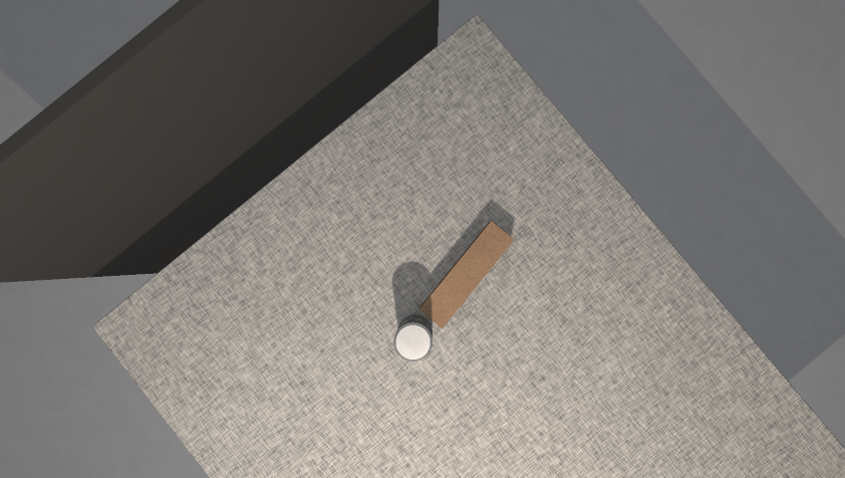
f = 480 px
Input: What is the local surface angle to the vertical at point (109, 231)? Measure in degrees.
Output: 0°
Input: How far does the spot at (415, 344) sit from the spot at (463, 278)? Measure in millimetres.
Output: 158 millimetres
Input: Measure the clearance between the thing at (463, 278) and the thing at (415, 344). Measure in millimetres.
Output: 8 millimetres
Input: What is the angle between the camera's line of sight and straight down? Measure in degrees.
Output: 2°
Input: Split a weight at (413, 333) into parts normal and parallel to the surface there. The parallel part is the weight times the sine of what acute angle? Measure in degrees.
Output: 0°
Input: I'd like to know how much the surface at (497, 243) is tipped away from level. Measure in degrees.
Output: 0°
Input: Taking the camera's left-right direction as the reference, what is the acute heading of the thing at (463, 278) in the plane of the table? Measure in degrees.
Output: 51°
